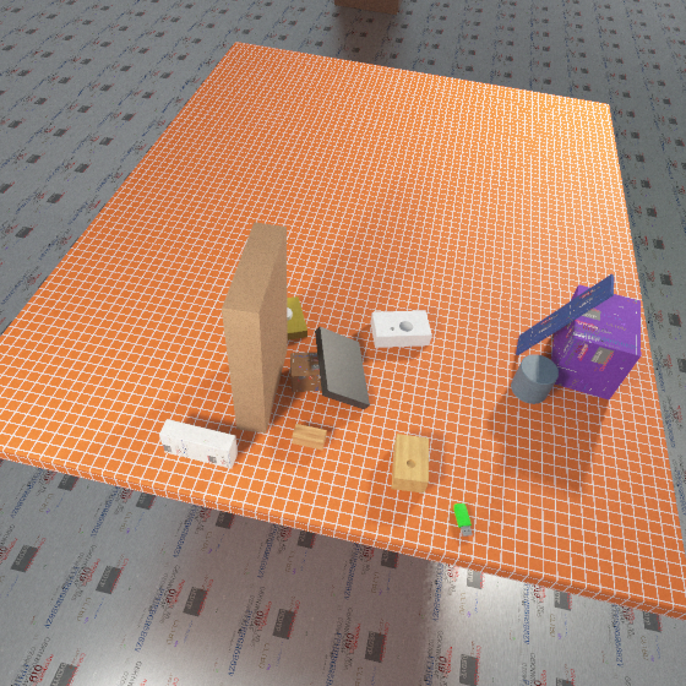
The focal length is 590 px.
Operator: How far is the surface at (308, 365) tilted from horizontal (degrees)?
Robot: 0
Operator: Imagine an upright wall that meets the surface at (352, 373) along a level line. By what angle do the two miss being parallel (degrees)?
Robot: 57
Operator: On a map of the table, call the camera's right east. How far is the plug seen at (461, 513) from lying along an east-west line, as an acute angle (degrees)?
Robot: 82
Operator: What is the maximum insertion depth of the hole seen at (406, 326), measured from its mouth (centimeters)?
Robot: 2
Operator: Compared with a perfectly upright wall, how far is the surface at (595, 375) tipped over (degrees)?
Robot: 0
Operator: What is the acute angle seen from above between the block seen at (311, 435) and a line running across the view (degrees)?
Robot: 12
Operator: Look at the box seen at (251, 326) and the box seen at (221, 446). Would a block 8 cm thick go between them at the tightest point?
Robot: no
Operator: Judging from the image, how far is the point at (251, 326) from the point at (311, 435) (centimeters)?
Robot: 22
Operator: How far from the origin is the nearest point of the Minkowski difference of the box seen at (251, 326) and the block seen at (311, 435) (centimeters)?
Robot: 4
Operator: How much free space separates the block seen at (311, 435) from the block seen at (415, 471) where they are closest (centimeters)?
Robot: 10
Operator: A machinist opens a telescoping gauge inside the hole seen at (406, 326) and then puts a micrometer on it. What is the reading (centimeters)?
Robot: 2
